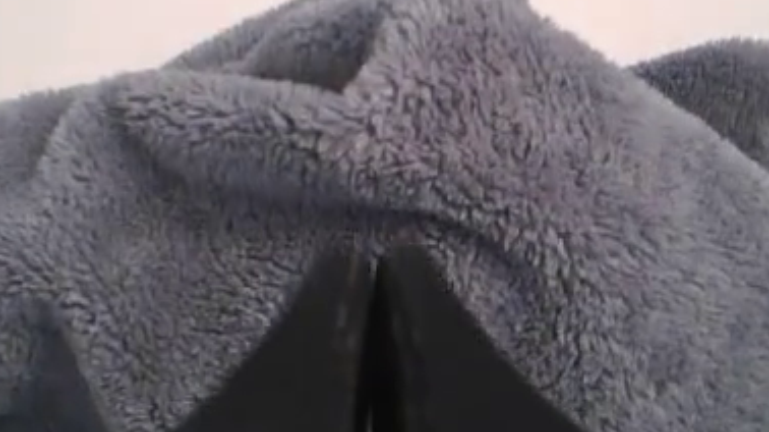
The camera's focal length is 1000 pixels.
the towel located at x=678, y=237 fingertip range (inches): 3.6
